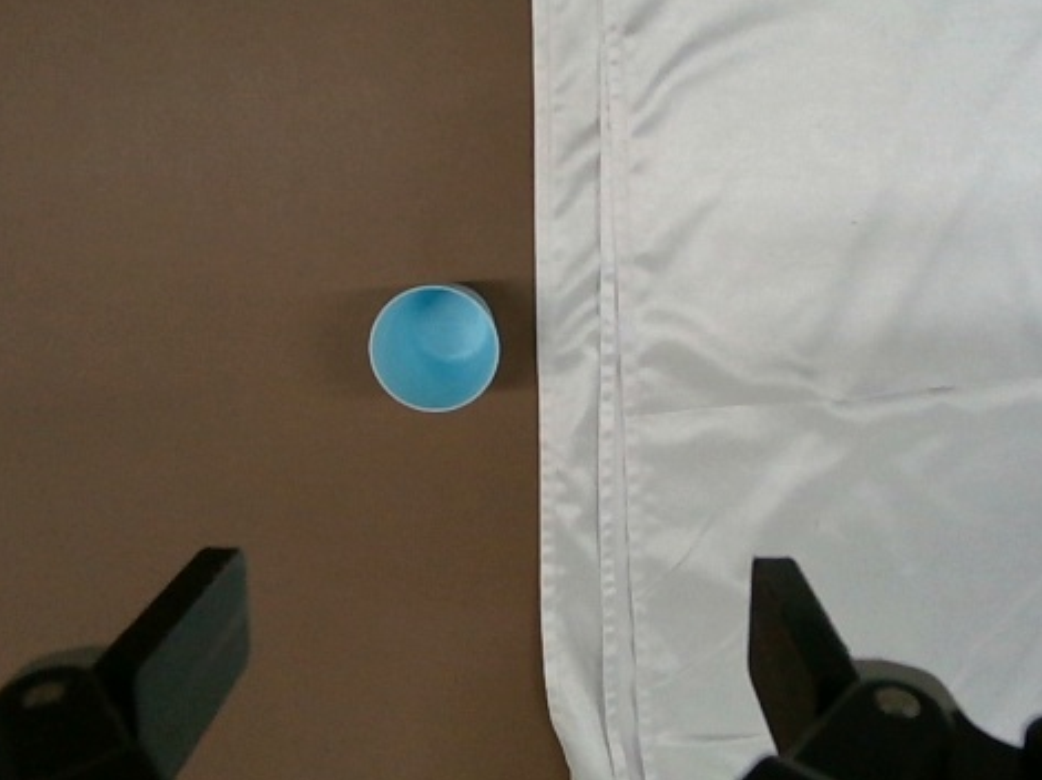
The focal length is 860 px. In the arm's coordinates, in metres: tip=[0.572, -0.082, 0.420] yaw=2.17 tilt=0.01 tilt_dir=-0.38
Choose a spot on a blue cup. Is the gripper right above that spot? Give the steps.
Blue cup: at (431, 337)
Spot straight below the gripper: (544, 304)
Offset right in the picture ≈ -0.079 m
Offset up in the picture ≈ -0.021 m
Picture right, in the arm's axes = (cos(yaw), sin(yaw)) = (cos(2.17), sin(2.17)) = (-0.564, 0.826)
Picture up, in the arm's axes = (-sin(yaw), cos(yaw)) = (-0.826, -0.564)
Move = offset right × picture right + offset up × picture up = -0.079 × (-0.564, 0.826) + (-0.021) × (-0.826, -0.564) = (0.062, -0.053) m
Target = tip + move = (0.572, -0.082) + (0.062, -0.053) = (0.634, -0.135) m
Length of the move = √(0.062² + (-0.053)²) = 0.082 m
Lined up (within 0.02 m)? 0.082 ≥ 0.02, so no
